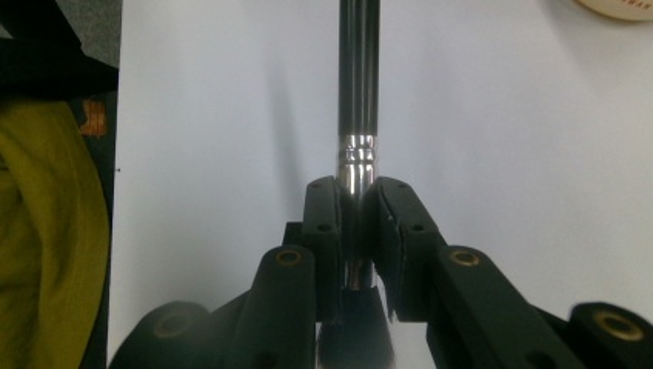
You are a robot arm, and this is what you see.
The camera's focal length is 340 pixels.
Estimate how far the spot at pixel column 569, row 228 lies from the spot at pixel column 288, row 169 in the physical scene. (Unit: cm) 16.2
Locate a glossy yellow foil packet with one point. no glossy yellow foil packet in view
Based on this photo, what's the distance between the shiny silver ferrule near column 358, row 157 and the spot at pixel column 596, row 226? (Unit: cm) 18.0
